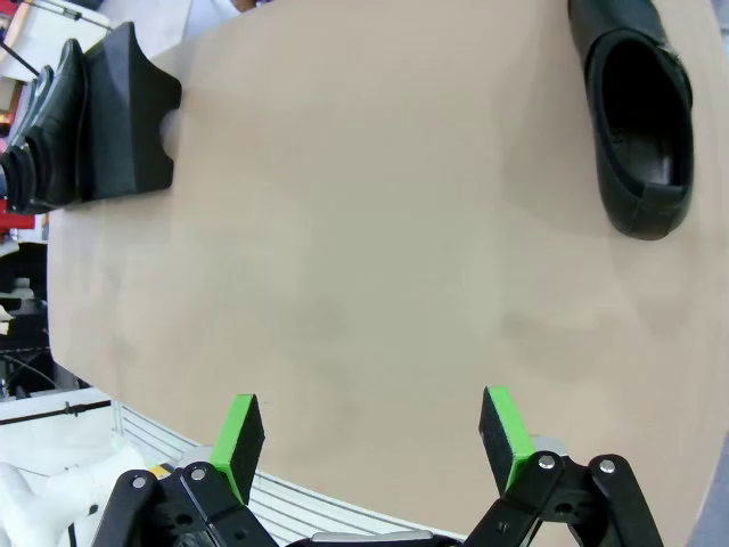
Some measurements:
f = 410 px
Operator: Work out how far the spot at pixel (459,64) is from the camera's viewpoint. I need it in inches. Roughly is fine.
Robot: 13 in
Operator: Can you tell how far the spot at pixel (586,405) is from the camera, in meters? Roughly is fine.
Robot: 0.30 m
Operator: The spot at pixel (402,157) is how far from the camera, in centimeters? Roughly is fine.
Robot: 38 cm
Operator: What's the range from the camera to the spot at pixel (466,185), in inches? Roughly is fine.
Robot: 14 in
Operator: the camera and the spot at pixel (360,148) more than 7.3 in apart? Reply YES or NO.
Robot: YES
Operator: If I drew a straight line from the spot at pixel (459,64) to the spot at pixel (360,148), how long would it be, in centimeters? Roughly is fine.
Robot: 13 cm
